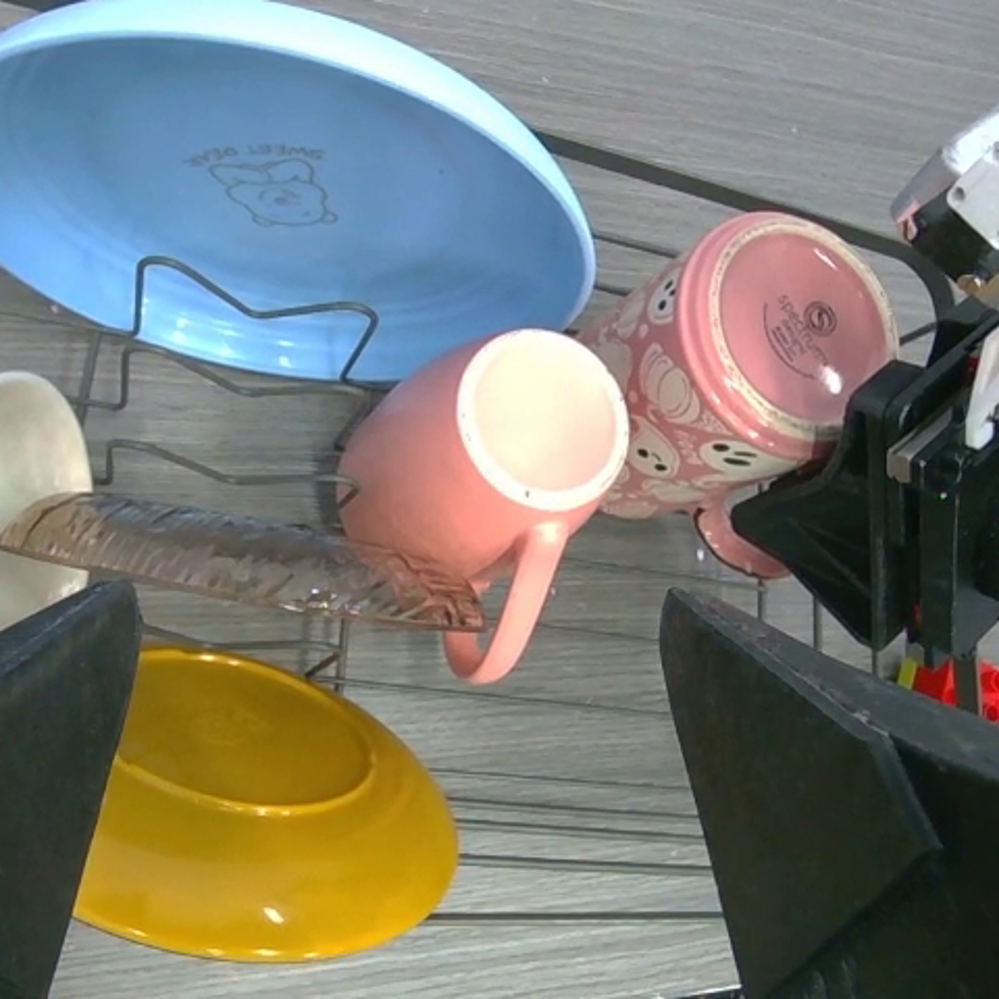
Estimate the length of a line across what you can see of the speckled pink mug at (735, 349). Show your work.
Real size ≈ 12.5 cm
Endpoints: (652, 515), (800, 221)
Apparent size = √((800 - 652)² + (515 - 221)²) = 329 px
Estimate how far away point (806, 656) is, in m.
0.108
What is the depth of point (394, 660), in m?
0.372
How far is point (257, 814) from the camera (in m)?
0.228
